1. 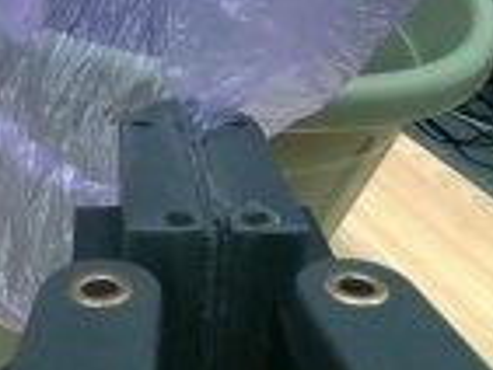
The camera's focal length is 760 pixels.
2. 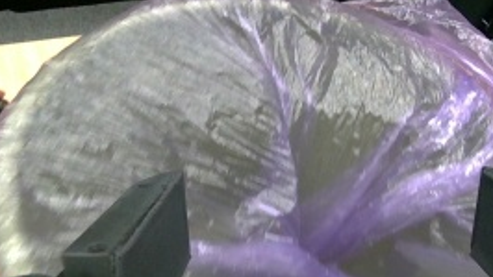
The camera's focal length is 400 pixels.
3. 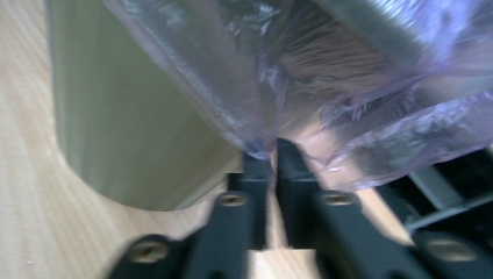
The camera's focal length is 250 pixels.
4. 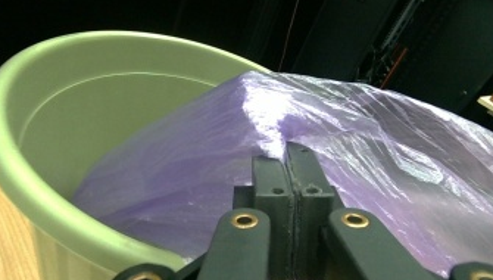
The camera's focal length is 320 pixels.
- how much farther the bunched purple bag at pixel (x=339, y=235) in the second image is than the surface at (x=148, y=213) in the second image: 0.098 metres
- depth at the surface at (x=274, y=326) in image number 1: 0.079 metres
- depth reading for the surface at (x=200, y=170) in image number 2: 0.179 metres
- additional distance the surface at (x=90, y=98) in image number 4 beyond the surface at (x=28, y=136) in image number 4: 0.055 metres
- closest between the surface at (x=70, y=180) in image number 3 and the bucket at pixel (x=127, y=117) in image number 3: the bucket at pixel (x=127, y=117) in image number 3
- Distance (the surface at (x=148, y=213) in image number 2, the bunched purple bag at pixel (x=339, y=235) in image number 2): 0.119 metres
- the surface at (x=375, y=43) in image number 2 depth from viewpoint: 0.201 metres
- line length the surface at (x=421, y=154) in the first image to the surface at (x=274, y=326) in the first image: 0.496 metres
